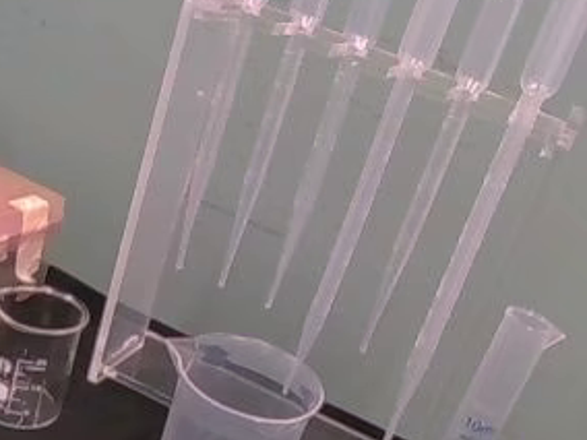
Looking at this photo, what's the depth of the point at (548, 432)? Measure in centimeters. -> The point at (548, 432) sits about 65.0 cm away.
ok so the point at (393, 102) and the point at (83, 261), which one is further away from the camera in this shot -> Looks like the point at (83, 261).
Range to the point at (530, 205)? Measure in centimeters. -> About 60.6 cm.
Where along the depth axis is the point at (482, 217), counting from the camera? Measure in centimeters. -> The point at (482, 217) sits about 32.0 cm away.
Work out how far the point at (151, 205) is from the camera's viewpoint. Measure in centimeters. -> Depth: 35.0 cm.
